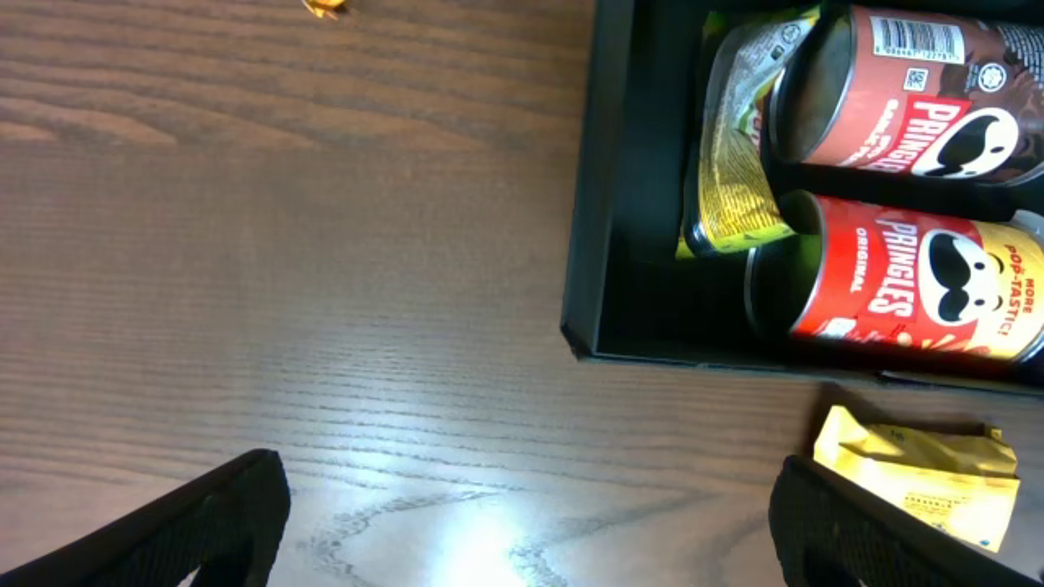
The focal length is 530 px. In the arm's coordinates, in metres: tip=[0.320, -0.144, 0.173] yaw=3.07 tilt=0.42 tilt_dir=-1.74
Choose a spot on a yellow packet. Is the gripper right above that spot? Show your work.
Yellow packet: pixel (940, 475)
Going straight down, the gripper lands at: (509, 344)
Gap right in the picture ~ 0.210 m
Gap up in the picture ~ -0.058 m
Picture right, in the arm's axes = (cos(yaw), sin(yaw)) = (cos(3.07), sin(3.07)) = (-0.997, 0.072)
Picture up, in the arm's axes = (-sin(yaw), cos(yaw)) = (-0.072, -0.997)
Move = gap right * picture right + gap up * picture up = 0.210 * (-0.997, 0.072) + (-0.058) * (-0.072, -0.997) = (-0.205, 0.073) m
Target = tip + move = (0.320, -0.144) + (-0.205, 0.073) = (0.115, -0.071) m
Length of the move = sqrt((-0.205)**2 + 0.073**2) = 0.218 m
Lined up (within 0.02 m)? 0.218 >= 0.02, so no
